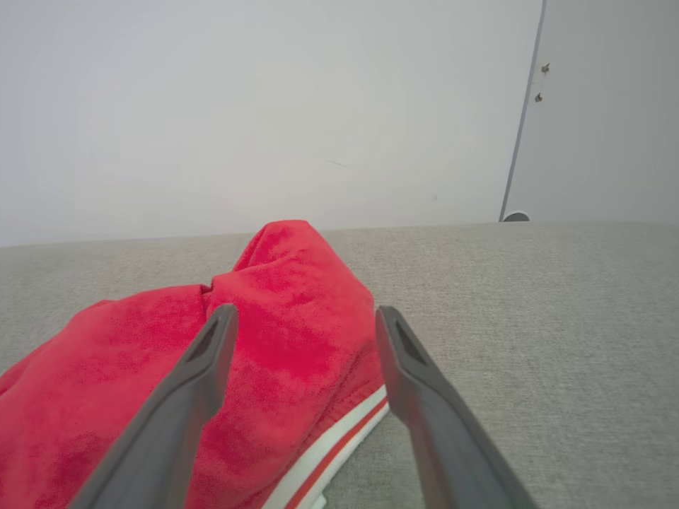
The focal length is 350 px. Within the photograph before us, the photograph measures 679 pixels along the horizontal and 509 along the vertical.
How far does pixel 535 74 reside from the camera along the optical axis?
0.52m

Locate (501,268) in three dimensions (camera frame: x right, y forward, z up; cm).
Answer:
(12.6, 29.0, -1.1)

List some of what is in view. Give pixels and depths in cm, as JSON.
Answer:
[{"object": "pale wall", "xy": [202, 106], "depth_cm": 48.2}]

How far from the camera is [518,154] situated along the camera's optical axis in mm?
576

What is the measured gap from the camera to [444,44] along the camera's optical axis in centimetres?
45.3

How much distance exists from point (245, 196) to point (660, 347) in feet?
1.63

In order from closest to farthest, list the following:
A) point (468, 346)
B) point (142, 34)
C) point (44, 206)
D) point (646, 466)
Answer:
point (646, 466), point (468, 346), point (142, 34), point (44, 206)

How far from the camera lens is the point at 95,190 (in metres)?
0.55

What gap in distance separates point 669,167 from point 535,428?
62.9cm

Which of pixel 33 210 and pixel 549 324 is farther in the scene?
pixel 33 210

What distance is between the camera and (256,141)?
509 millimetres

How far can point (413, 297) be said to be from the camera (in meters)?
0.26

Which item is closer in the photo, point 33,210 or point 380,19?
point 380,19

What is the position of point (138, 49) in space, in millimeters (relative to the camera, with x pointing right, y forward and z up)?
(-272, 442, 280)

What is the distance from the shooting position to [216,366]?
0.270 ft

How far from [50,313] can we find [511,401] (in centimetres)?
33.0

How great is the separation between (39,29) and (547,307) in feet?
2.19

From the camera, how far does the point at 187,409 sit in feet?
0.23
